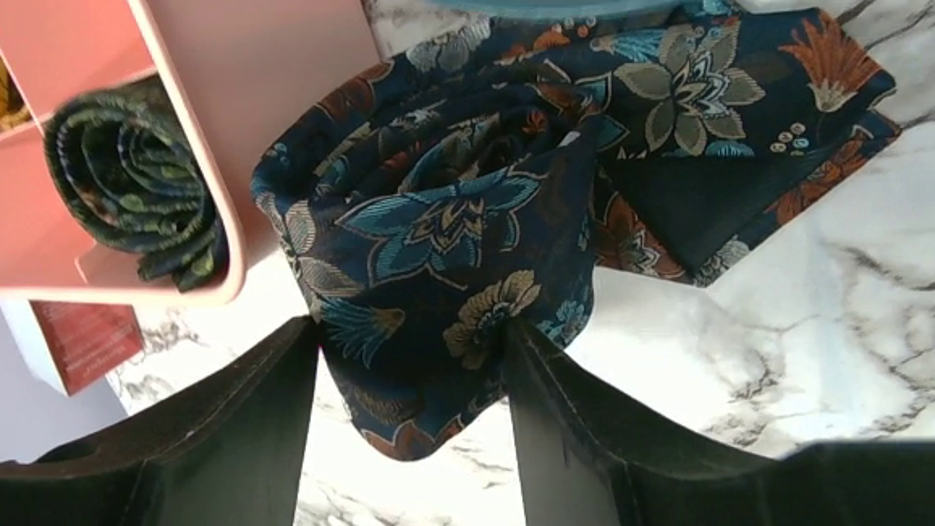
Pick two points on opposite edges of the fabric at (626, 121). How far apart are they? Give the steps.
Physical span ≈ 12.5 cm
Edge pixels: (313, 313), (810, 10)
Apparent span = √((810 − 313)² + (313 − 10)²) = 582 px
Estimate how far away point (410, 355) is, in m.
0.138
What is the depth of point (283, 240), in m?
0.128
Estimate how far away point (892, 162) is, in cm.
14.4
